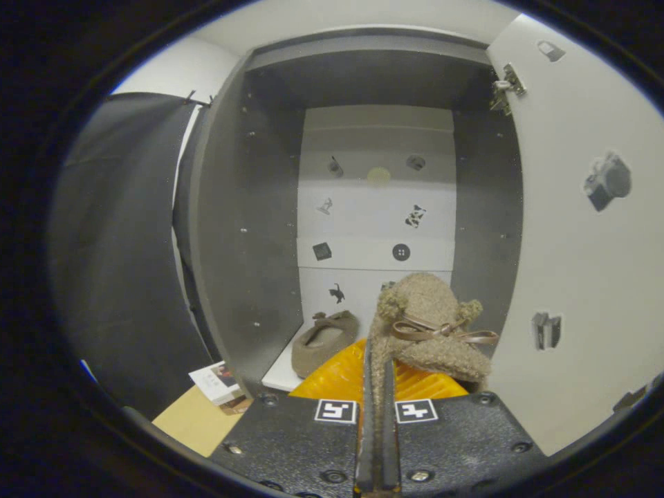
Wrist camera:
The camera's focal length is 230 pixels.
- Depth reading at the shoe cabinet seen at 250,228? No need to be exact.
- Maybe 32 cm.
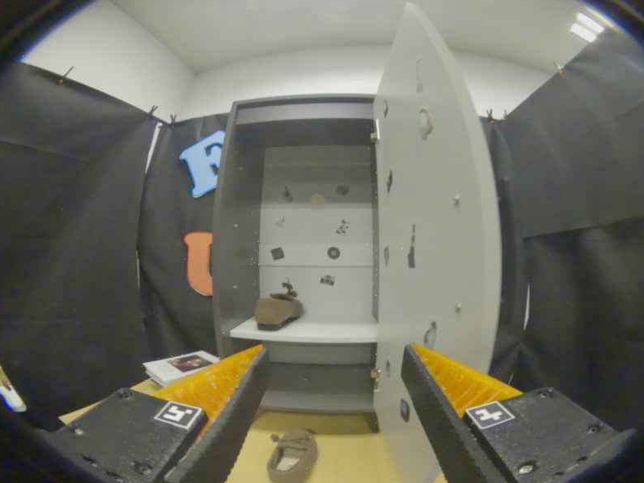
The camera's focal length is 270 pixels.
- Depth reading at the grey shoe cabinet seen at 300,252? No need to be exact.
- Maybe 82 cm.
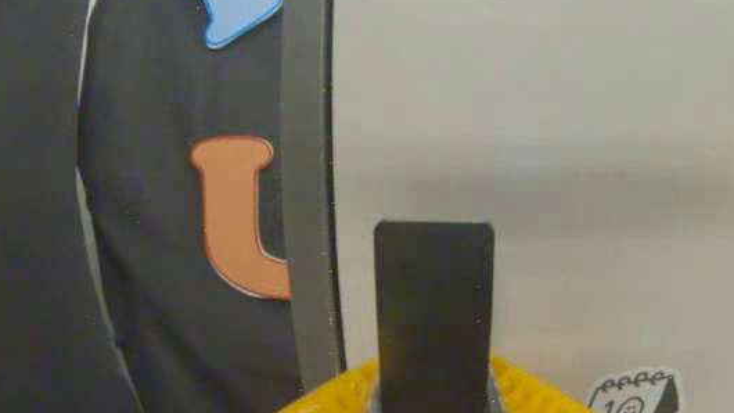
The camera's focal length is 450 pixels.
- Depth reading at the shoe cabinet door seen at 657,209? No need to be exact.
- Maybe 14 cm.
